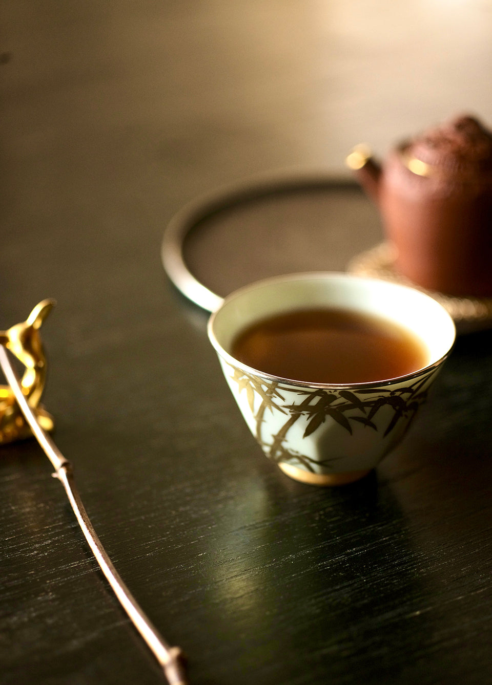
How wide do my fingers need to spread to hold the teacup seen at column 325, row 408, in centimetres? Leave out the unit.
6.4

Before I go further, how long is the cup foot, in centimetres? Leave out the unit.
2.5

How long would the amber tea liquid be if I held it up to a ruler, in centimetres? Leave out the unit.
5.8

